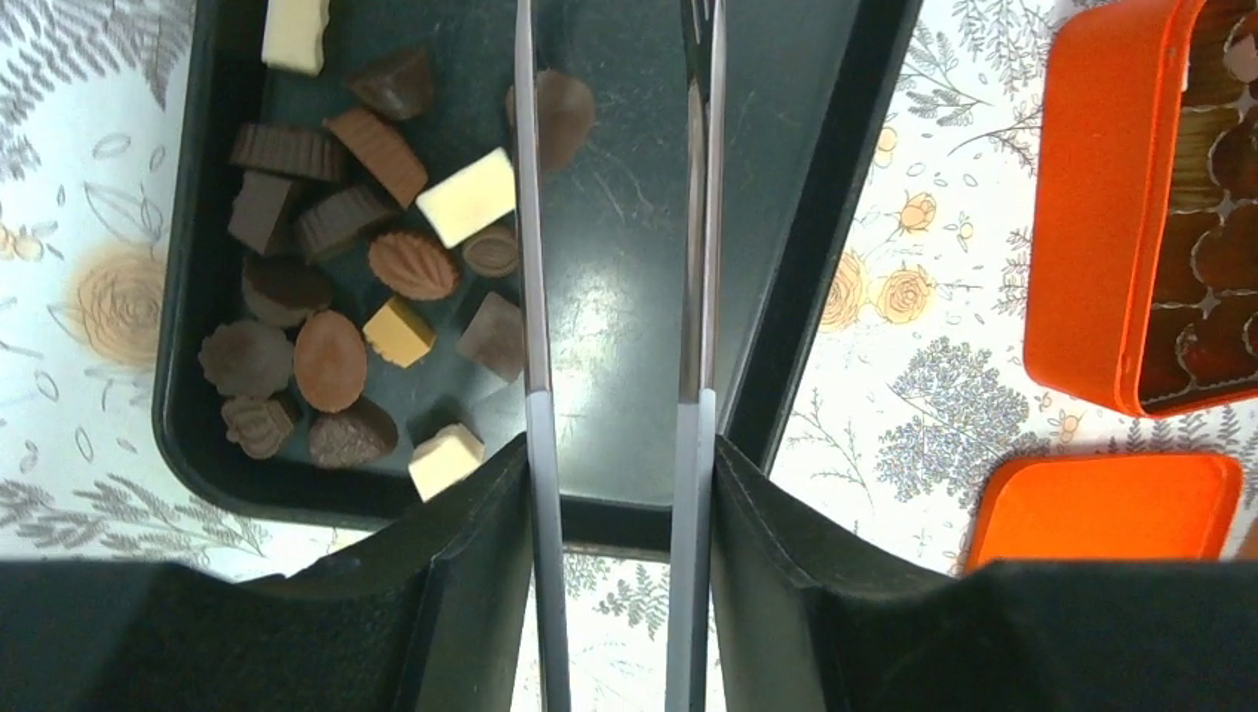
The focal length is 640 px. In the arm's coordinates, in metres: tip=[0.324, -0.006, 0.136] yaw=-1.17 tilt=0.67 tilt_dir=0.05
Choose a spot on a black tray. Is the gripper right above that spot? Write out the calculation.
Black tray: at (623, 356)
Where the gripper would land: (546, 335)
Offset right in the picture ≈ 0.034 m
Offset up in the picture ≈ -0.011 m
Picture right, in the arm's axes = (cos(yaw), sin(yaw)) = (cos(-1.17), sin(-1.17)) = (0.390, -0.921)
Picture up, in the arm's axes = (-sin(yaw), cos(yaw)) = (0.921, 0.390)
Move = offset right * picture right + offset up * picture up = 0.034 * (0.390, -0.921) + (-0.011) * (0.921, 0.390) = (0.003, -0.036) m
Goal = tip + move = (0.324, -0.006) + (0.003, -0.036) = (0.327, -0.042) m
Length of the move = sqrt(0.003^2 + (-0.036)^2) = 0.036 m
Lined up (within 0.02 m)? 0.036 >= 0.02, so no
